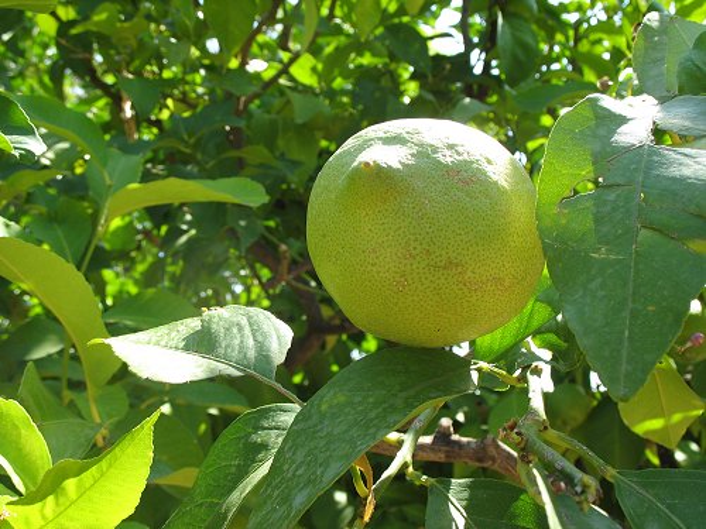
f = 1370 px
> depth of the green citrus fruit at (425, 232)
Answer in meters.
0.405
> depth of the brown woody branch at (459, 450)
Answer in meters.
0.488
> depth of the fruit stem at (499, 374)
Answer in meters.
0.446
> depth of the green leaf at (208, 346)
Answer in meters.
0.469
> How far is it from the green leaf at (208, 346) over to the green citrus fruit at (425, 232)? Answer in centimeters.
10.3
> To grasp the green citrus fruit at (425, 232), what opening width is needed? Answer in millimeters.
73
